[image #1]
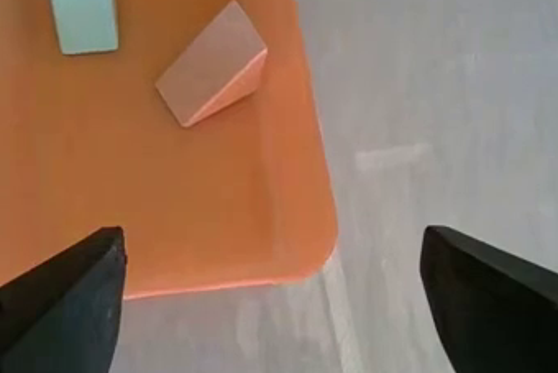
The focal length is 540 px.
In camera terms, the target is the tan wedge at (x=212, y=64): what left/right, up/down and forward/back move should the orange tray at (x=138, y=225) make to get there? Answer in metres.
Right by 0.034 m, up by 0.073 m, back by 0.001 m.
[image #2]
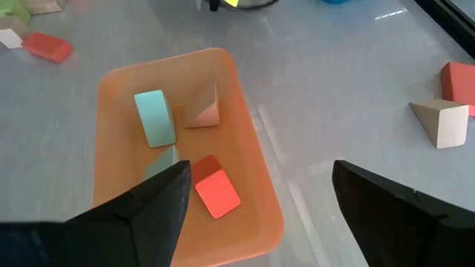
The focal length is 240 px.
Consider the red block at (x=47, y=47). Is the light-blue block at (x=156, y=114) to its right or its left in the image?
Right.
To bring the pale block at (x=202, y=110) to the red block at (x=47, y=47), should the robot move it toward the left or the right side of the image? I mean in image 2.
Left.
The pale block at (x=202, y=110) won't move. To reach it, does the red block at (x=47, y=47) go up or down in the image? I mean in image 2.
Down.
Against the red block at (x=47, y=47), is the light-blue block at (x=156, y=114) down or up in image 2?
Down.
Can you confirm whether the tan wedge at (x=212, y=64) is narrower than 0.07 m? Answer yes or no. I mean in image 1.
Yes.
